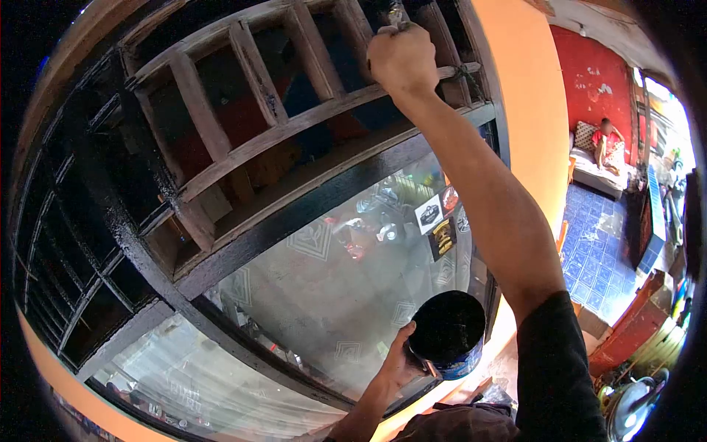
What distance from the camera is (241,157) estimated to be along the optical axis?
8.54 inches

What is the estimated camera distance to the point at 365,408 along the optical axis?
0.32 meters

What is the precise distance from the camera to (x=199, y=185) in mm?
204

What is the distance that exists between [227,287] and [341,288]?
23.2cm

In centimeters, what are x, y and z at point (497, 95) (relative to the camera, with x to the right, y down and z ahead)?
(29.5, -26.4, 33.9)

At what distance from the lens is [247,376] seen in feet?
1.44

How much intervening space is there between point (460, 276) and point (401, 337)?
1.276 ft

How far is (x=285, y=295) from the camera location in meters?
0.41

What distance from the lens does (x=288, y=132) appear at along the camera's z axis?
228 mm

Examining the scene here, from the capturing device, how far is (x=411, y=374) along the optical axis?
362 millimetres

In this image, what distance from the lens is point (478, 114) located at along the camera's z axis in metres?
0.34

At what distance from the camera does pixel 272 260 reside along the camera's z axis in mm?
377

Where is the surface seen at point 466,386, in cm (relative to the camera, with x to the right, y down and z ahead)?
(83.4, 119.6, 121.0)

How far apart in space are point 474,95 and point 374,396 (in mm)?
580

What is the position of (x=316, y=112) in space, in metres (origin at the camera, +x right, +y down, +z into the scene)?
(-0.042, -0.126, 0.231)

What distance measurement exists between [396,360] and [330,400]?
11.32 inches
